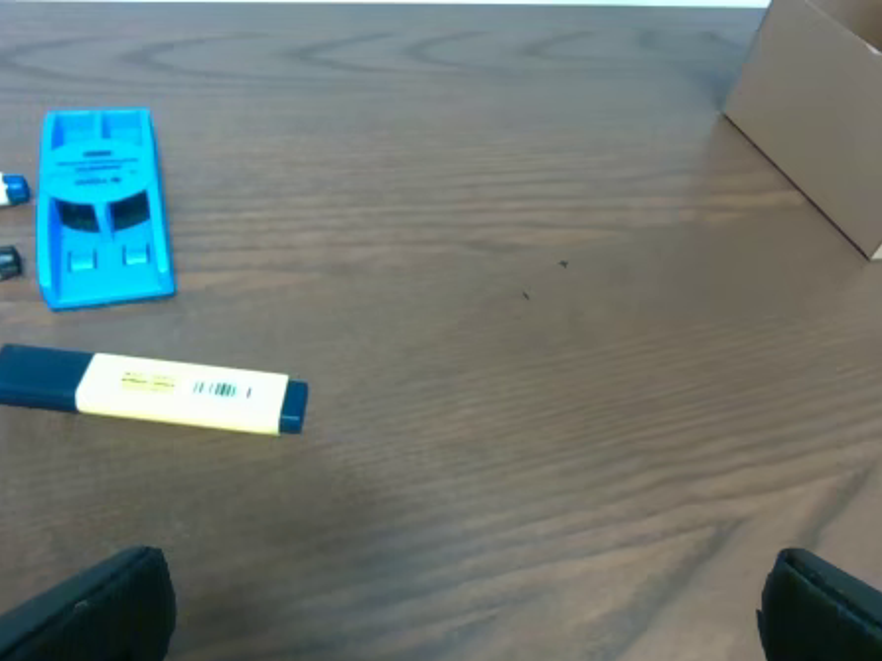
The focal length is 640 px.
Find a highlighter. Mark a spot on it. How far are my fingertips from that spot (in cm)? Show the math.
Where the fingertips would meet: pixel (456, 583), depth ≈ 9.5 cm
Highlighter: pixel (66, 381), depth ≈ 23.6 cm
Ahead = object depth - fingertip depth = 23.6 - 9.5 = 14.1 cm
Right of the fingertips ≈ -14.6 cm
Down from the fingertips ≈ -2.4 cm
Total distance = √(ahead² + right² + down²) = √(14.1² + (-14.6)² + (-2.4)²) = 20.4 cm
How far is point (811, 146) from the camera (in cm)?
44.2
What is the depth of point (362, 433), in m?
0.261
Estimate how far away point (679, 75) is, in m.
0.569
